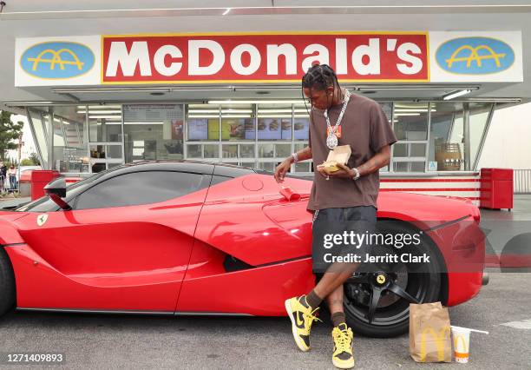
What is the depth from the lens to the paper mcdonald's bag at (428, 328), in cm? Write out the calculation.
Edge pixels: (430, 302), (430, 362)
Real span parallel to the image plane ≈ 34.6 cm
Span in pixels = 362 - 302 = 60 px
Focal length ≈ 470 px
Distance = focal length · real span / span in pixels = 470 · 34.6 / 60 = 271.0 cm
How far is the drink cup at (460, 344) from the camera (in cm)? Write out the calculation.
Edge pixels: (460, 327), (460, 363)
Real span parallel to the image plane ≈ 21.0 cm
Span in pixels = 363 - 327 = 36 px
Distance = focal length · real span / span in pixels = 470 · 21.0 / 36 = 274.2 cm
